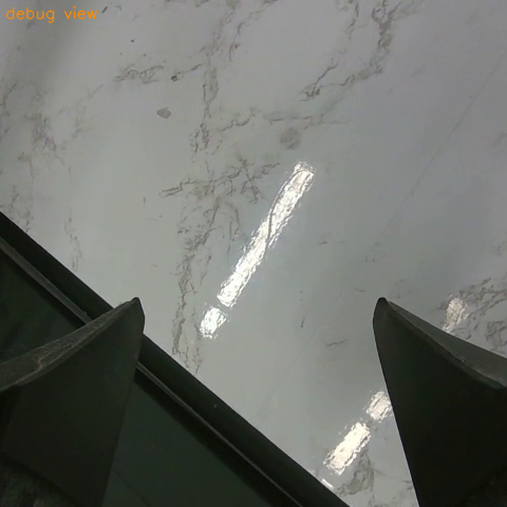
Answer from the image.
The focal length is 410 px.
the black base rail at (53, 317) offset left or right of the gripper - 160 mm left.
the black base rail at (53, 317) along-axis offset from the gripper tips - 90 mm.
